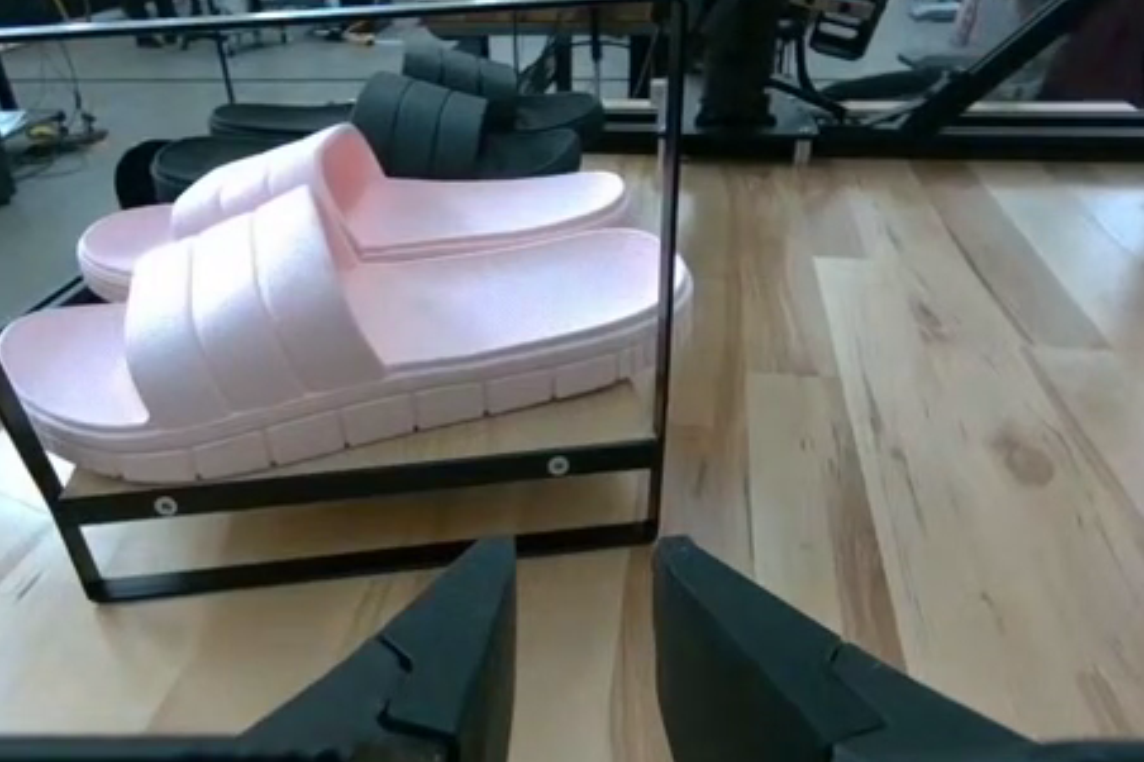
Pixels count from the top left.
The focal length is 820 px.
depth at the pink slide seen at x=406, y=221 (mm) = 368
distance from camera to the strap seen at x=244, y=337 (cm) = 24.4
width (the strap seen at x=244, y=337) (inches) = 2.7
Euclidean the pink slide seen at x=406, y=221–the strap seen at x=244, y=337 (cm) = 14.4
